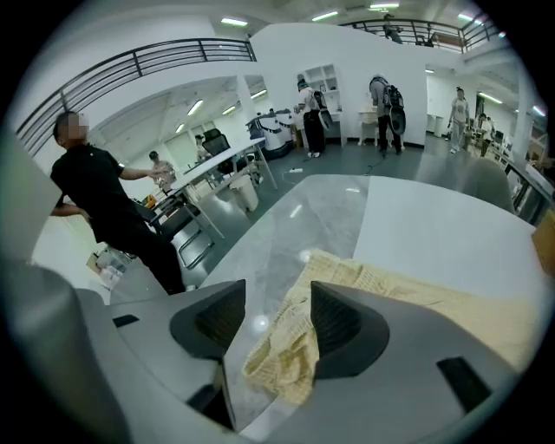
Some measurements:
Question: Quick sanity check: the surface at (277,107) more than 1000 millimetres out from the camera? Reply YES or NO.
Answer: YES

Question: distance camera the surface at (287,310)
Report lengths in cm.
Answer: Around 15.5 centimetres

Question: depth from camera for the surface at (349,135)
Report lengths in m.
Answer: Around 2.703 metres

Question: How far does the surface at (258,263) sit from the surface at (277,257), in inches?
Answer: Around 1.5 inches

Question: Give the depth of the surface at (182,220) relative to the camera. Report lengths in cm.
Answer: Around 113.9 centimetres

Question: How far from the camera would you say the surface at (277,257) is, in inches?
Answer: Around 9.3 inches

